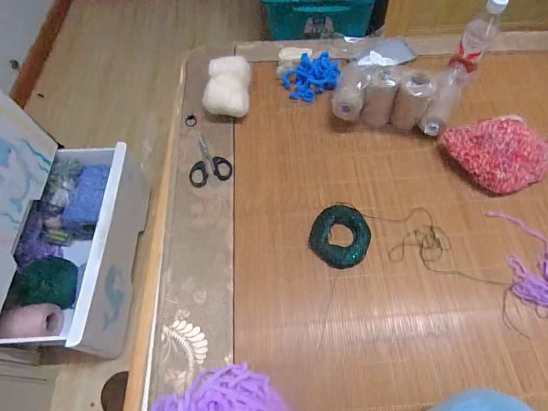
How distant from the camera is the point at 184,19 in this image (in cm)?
186.1

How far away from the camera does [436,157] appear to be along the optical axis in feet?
2.093

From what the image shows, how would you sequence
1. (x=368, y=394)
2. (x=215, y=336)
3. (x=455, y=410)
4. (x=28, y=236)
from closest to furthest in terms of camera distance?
(x=455, y=410), (x=368, y=394), (x=215, y=336), (x=28, y=236)

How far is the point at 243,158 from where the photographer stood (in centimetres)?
67.6

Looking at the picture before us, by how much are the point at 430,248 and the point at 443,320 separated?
115 mm

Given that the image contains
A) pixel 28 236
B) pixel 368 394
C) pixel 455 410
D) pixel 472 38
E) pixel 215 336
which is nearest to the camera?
pixel 455 410

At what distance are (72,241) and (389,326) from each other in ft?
3.343

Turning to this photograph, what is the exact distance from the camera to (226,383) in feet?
1.506

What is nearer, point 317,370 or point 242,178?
point 317,370

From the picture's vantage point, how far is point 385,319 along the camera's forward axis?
0.512 metres

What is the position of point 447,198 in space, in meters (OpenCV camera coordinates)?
(0.309, -0.013, 0.594)

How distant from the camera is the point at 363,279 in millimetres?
542

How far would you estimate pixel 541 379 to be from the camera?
455 millimetres

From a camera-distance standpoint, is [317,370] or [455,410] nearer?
[455,410]

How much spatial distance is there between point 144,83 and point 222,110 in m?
1.079

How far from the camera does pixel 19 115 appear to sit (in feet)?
3.237

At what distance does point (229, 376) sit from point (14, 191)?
0.808m

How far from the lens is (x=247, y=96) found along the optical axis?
0.710m

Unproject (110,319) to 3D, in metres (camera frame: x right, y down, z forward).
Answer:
(-0.420, 0.295, 0.948)

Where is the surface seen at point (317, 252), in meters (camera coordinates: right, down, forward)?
(0.072, 0.076, 0.566)

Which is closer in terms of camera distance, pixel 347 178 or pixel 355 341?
pixel 355 341

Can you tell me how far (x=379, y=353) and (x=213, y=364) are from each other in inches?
9.37

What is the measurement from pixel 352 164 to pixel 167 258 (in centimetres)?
36.5
